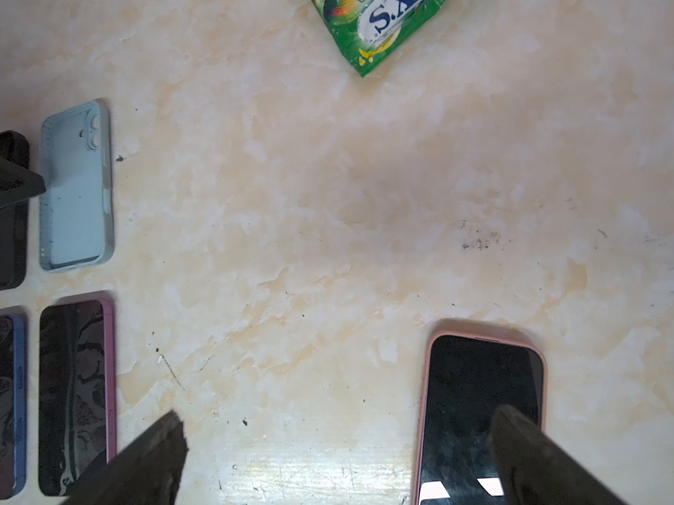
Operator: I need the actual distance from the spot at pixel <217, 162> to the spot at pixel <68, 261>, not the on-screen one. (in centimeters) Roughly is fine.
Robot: Around 17 cm.
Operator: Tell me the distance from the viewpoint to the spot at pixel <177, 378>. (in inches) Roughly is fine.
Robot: About 10 in.
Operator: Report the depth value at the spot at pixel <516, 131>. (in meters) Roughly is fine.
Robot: The spot at pixel <516, 131> sits about 0.23 m away.
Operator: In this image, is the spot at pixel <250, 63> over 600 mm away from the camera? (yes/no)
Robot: No.
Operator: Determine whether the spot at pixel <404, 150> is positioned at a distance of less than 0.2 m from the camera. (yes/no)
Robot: No.
